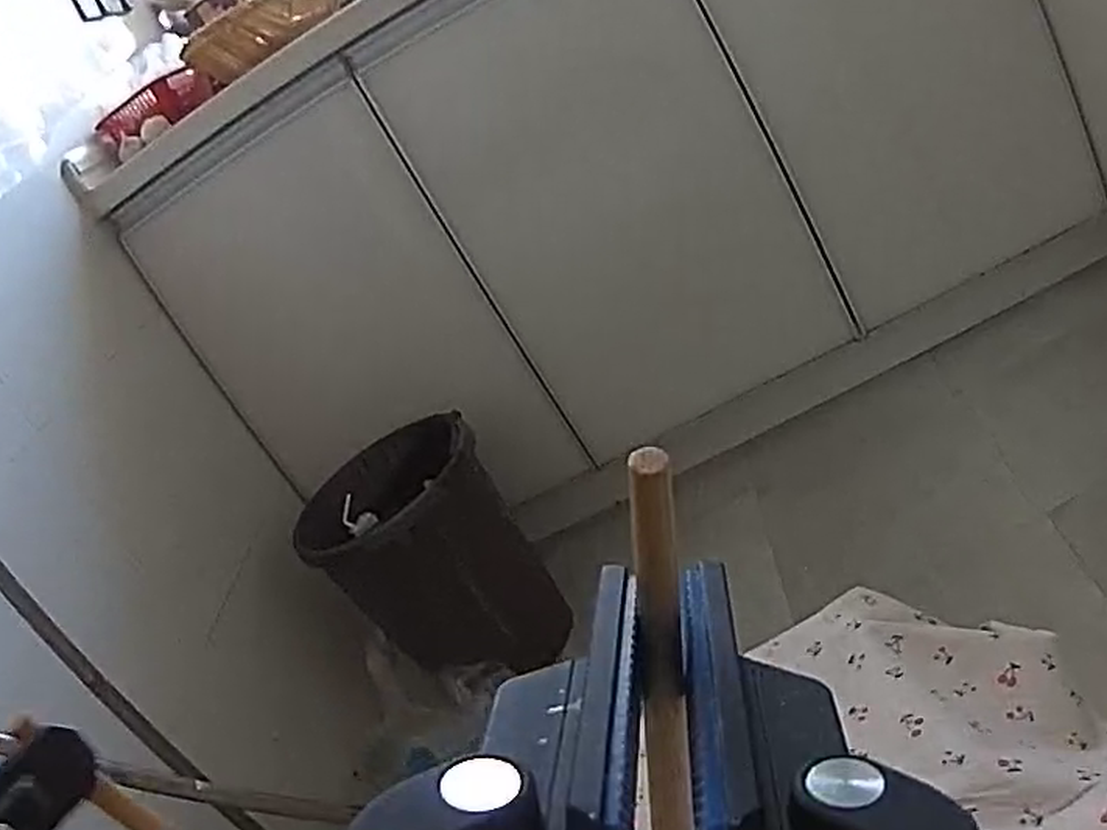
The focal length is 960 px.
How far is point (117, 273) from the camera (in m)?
1.118
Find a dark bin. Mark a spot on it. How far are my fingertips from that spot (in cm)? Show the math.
Where the fingertips would meet: pixel (671, 627), depth ≈ 12.9 cm
Dark bin: pixel (442, 567), depth ≈ 105.8 cm
Forward = object depth - fingertip depth = 105.8 - 12.9 = 92.9 cm
Right of the fingertips ≈ -25.2 cm
Down from the fingertips ≈ 19.7 cm
Straight-line distance = √(forward² + right² + down²) = √(92.9² + (-25.2)² + 19.7²) = 98.3 cm
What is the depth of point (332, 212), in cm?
115.9
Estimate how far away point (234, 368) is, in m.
1.232
